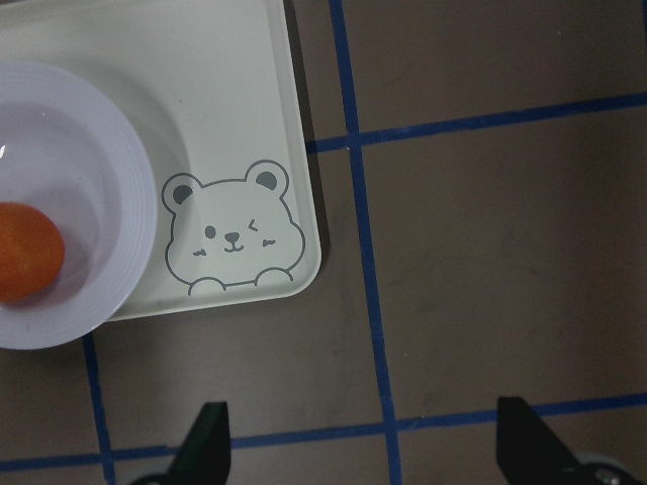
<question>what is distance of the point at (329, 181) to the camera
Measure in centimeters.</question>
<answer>37.7 cm</answer>
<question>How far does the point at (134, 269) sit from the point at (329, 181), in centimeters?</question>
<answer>17.0 cm</answer>
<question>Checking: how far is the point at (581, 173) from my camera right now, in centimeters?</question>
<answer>36.5 cm</answer>
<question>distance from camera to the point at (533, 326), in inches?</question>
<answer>14.7 in</answer>
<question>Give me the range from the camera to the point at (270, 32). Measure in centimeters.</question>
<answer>36.9 cm</answer>
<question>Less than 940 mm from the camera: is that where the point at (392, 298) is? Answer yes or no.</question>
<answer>yes</answer>
